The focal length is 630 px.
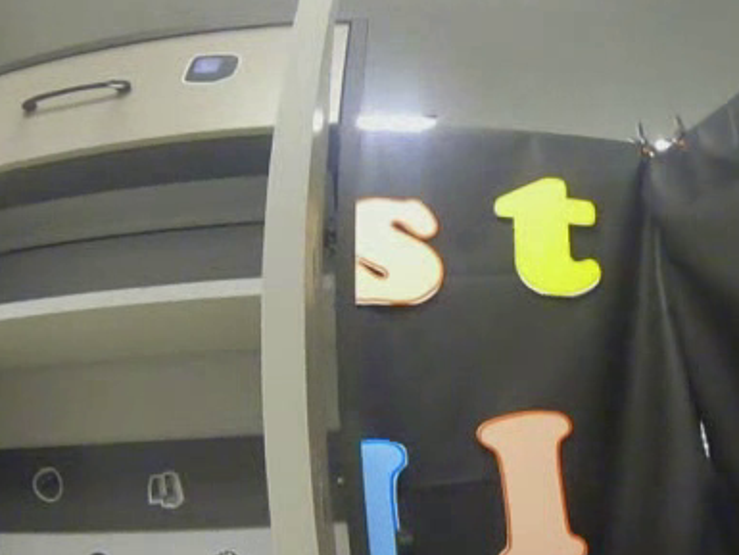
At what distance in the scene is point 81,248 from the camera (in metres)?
0.748

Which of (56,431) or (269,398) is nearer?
(269,398)

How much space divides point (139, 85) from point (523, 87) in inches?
39.69

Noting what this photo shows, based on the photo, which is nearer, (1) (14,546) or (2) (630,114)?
(1) (14,546)

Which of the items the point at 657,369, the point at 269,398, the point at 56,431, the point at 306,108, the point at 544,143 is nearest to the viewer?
the point at 269,398

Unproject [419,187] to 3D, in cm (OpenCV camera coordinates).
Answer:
(8.7, -19.6, 116.4)

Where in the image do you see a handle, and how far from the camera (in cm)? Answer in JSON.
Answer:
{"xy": [75, 93], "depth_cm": 54.4}

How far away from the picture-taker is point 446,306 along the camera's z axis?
3.496 ft

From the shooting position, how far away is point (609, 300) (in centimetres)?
110.2

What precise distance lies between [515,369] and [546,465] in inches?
7.75

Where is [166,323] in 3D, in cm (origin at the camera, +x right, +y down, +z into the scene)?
(-18.5, 3.7, 54.1)

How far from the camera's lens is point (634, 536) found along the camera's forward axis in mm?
906

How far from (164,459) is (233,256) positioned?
11.43 inches

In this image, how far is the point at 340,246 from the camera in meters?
0.459

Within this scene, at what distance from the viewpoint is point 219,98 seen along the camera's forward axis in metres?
0.529

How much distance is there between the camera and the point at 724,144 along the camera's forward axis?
976 mm

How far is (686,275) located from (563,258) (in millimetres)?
234

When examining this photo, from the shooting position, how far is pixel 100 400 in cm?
71.4
